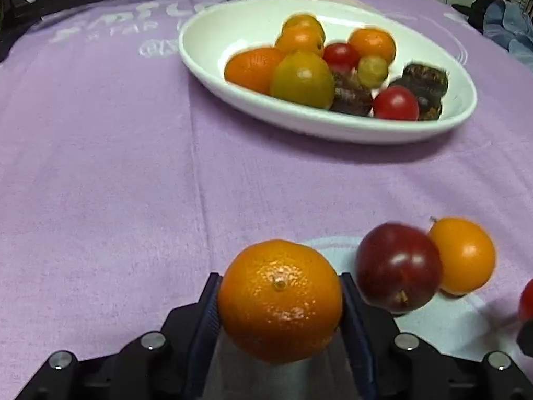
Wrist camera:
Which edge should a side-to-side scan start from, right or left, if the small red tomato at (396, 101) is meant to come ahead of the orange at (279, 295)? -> Right.
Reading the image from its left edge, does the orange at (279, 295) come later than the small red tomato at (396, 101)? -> No.
